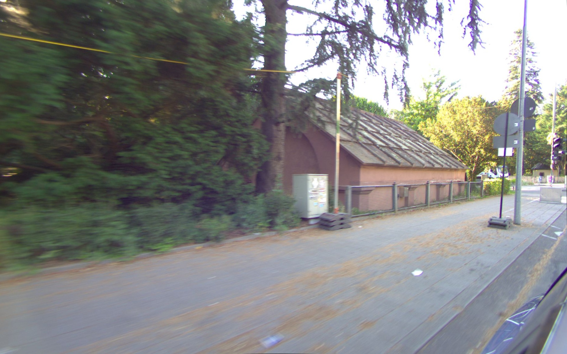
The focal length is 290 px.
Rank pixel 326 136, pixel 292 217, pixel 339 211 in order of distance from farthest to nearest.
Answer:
pixel 326 136
pixel 339 211
pixel 292 217

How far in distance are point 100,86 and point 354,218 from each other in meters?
6.35

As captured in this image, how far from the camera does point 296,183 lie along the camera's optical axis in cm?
719

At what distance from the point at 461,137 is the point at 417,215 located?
14.5 metres

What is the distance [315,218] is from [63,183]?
5051mm

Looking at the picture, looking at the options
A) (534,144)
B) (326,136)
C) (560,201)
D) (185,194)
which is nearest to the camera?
(185,194)

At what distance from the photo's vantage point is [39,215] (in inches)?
163

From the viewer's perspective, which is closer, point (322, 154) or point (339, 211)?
point (339, 211)

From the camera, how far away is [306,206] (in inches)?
274

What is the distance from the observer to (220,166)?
21.3 ft

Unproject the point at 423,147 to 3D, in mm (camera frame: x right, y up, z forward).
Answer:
(7915, 1382, 16112)

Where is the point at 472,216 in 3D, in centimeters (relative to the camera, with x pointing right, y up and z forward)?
(594, -127, 901)

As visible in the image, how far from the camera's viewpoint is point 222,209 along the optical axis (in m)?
6.45

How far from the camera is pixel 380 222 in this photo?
25.0ft

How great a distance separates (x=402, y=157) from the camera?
40.1 ft

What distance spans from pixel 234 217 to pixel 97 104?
3.25 m

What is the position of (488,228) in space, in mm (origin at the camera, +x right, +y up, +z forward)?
(5114, -1303, 7177)

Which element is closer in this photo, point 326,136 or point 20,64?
point 20,64

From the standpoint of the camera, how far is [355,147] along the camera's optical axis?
10.4m

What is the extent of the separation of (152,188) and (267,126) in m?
4.40

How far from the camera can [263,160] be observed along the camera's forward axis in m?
8.93

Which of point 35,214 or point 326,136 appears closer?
point 35,214

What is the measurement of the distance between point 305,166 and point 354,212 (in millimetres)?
4361
